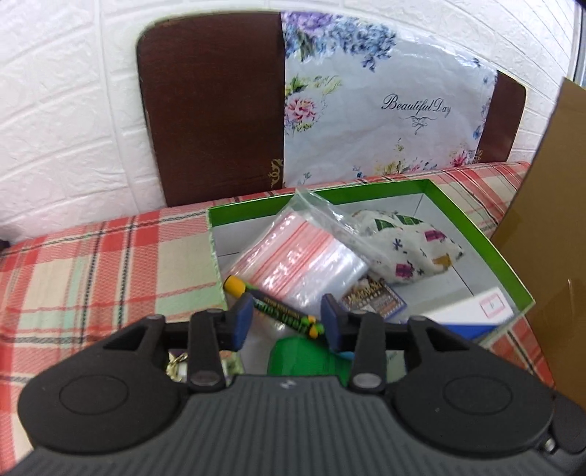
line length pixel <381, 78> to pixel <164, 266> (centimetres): 37.3
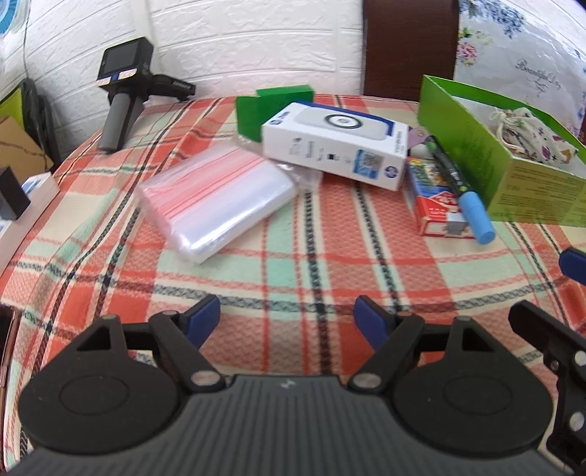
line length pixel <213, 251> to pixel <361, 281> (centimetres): 9.7
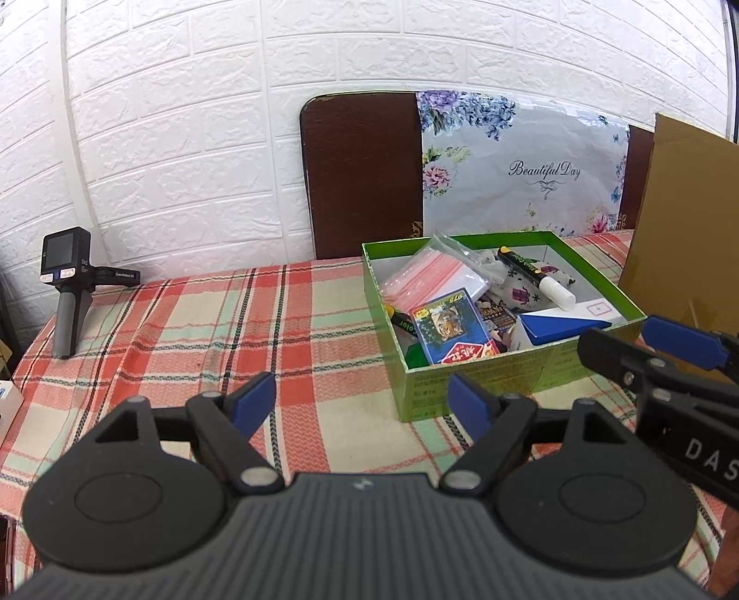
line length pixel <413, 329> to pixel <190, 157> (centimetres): 39.4
